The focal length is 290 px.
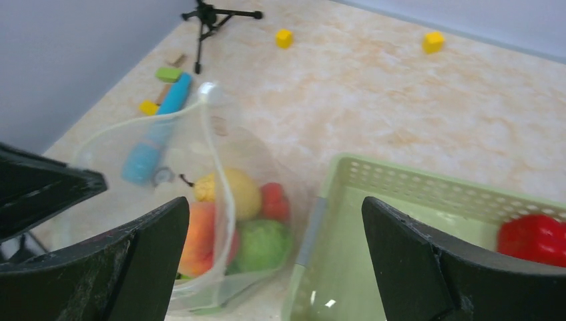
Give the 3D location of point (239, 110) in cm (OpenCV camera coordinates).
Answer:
(-7.9, -9.3, 52.1)

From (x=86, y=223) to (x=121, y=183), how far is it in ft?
0.27

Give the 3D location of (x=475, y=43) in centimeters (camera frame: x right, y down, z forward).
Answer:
(34.4, -21.3, 51.0)

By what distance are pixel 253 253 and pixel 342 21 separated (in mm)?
500

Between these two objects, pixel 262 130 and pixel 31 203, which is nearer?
pixel 31 203

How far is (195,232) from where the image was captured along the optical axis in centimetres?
27.3

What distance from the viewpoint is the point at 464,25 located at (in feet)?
1.74

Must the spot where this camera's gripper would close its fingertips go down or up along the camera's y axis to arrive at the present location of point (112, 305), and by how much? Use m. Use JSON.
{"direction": "down", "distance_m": 0.019}

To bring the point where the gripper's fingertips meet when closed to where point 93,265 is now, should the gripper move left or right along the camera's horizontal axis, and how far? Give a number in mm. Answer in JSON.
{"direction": "left", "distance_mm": 44}

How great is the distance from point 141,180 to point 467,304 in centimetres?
48.3

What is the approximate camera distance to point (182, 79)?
553 millimetres

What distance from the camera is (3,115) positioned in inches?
20.62

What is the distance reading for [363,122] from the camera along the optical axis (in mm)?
472

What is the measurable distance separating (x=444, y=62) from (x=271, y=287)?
47.0 centimetres

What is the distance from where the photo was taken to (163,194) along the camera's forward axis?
18.51 inches

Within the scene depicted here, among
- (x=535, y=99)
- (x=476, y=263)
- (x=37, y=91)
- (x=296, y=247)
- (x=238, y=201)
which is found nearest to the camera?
(x=476, y=263)

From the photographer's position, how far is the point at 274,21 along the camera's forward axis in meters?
0.62

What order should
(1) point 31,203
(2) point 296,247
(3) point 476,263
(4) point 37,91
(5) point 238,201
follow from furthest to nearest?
(4) point 37,91 > (2) point 296,247 > (5) point 238,201 > (1) point 31,203 > (3) point 476,263

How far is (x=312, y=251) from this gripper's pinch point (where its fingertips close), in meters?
0.19

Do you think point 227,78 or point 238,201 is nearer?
point 238,201

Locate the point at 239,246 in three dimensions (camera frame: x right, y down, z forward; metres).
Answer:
(-0.049, 0.092, 0.318)

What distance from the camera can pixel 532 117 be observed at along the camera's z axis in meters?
0.43

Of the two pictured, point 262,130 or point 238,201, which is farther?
point 262,130

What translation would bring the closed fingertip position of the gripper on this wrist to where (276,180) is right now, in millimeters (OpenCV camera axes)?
(-6, 7, 300)

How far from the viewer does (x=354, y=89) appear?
1.658ft

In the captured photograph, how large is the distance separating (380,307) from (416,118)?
28.7cm

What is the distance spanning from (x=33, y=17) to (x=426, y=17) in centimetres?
71.7
